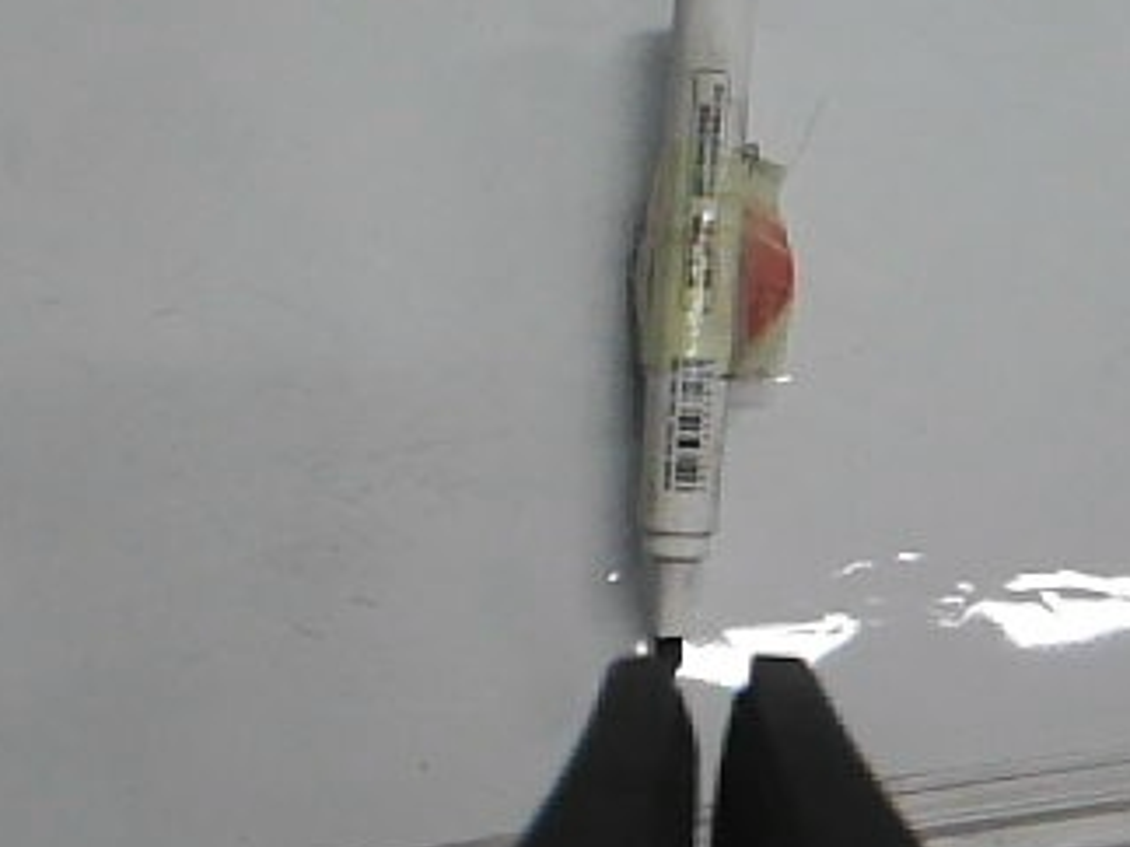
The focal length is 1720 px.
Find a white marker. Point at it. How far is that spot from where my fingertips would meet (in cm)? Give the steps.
Where the fingertips would meet: pixel (700, 780), depth ≈ 11.6 cm
White marker: pixel (690, 239), depth ≈ 30.6 cm
Ahead = object depth − fingertip depth = 30.6 − 11.6 = 19.0 cm
Right of the fingertips ≈ -0.2 cm
Down from the fingertips ≈ -4.2 cm
Total distance = √(ahead² + right² + down²) = √(19.0² + (-0.2)² + (-4.2)²) = 19.5 cm
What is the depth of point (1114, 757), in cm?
32.6
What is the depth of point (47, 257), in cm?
31.9
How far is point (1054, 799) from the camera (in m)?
0.32
